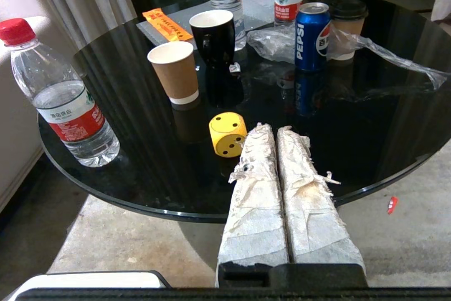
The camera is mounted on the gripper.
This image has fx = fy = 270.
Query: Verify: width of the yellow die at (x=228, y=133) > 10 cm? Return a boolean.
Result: False
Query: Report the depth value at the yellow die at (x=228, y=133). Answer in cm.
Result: 36.9 cm.
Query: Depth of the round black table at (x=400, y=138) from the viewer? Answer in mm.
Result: 404 mm.
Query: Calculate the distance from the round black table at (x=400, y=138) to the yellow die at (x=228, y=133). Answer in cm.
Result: 26.1 cm.
